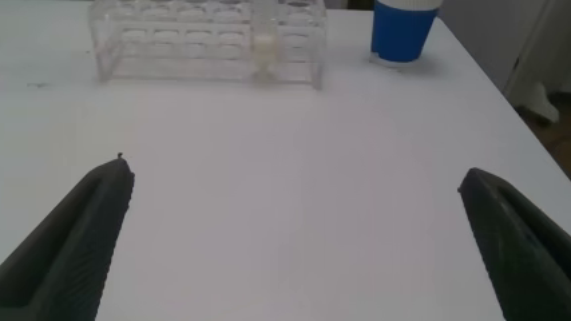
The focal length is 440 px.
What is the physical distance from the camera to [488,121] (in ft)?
1.45

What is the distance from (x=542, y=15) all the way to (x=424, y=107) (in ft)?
4.23

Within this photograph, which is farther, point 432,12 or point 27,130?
point 432,12

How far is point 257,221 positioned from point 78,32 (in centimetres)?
40.7

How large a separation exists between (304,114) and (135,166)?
0.557 feet

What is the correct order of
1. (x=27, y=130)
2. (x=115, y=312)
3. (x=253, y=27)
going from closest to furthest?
(x=115, y=312) < (x=27, y=130) < (x=253, y=27)

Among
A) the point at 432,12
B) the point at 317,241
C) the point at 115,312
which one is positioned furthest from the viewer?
the point at 432,12

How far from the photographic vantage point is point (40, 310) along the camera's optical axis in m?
0.07

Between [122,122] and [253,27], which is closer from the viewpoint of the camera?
[122,122]

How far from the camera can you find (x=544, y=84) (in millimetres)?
1788

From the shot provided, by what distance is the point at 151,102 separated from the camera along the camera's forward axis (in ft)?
1.42

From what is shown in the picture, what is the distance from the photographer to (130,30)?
0.46 meters

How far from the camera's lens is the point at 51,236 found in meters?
0.09

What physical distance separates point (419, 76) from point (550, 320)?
45.4 centimetres

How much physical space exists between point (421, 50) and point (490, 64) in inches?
48.33

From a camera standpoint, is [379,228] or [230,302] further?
[379,228]

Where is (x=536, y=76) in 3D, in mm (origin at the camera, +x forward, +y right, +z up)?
(1701, 937, 308)

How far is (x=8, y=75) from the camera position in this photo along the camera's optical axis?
46.3cm

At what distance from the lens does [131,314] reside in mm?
242

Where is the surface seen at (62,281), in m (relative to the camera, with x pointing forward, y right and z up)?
(0.077, -0.042, -0.022)

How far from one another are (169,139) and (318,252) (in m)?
0.18

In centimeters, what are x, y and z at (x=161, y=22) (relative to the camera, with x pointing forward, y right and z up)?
(44.4, -12.6, 13.9)

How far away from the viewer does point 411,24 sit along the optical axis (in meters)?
0.49
